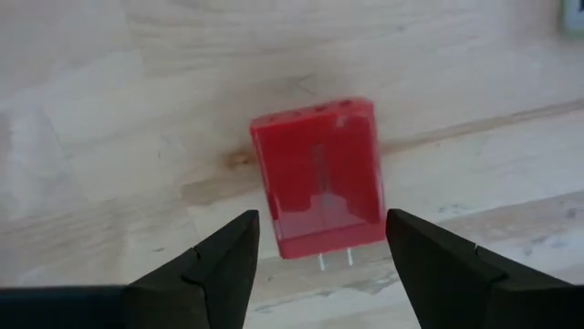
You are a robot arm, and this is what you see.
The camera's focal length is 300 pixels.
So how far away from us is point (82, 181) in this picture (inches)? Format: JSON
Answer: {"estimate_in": 5}
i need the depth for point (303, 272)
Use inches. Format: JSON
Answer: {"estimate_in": 6}
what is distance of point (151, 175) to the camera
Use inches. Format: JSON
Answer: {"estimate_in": 5}
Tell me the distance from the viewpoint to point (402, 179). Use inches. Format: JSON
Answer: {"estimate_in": 6}
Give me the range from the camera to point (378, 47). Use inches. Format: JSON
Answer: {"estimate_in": 5}
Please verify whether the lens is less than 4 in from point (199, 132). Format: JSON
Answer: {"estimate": false}
